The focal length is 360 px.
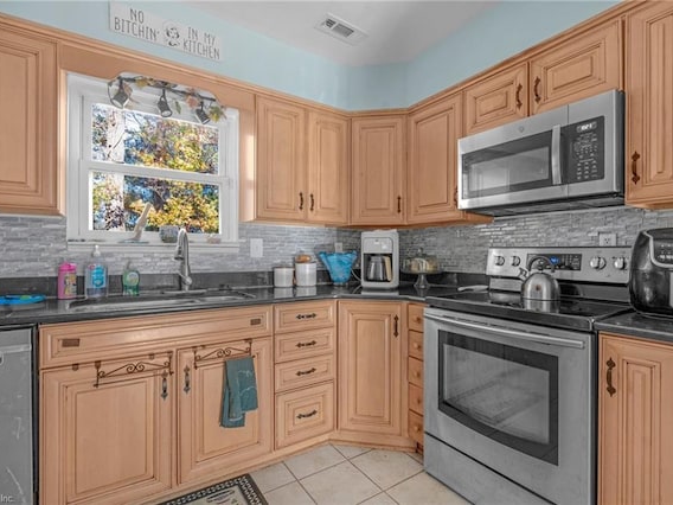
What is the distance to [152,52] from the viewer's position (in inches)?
86.8

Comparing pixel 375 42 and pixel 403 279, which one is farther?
pixel 403 279

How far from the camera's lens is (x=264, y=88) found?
2508 millimetres

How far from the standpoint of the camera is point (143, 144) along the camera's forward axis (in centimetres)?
236

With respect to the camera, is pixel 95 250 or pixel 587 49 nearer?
pixel 587 49

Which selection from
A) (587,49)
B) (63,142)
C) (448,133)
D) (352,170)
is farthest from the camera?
(352,170)

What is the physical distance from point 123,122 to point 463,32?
7.43ft

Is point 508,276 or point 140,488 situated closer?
point 140,488

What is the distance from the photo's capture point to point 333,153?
277 cm

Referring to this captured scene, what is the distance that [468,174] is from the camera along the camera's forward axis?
2.16m

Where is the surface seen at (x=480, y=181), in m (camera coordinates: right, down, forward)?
(0.84, -0.41, 2.08)

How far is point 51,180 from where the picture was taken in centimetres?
185

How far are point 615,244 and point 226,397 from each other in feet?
6.95

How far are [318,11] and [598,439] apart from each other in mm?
2668

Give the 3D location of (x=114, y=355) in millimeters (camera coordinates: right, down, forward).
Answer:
(-975, 451, 1640)

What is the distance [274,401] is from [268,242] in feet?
3.74

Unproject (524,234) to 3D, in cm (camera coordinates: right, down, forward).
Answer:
(117, -11, 219)

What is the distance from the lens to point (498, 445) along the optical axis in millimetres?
1595

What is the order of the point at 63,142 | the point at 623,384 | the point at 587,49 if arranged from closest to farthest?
1. the point at 623,384
2. the point at 587,49
3. the point at 63,142

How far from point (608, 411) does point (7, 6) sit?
3.14 m

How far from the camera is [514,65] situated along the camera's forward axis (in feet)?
6.47

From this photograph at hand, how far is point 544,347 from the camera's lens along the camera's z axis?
1.43 m

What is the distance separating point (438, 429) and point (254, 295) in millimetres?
1269
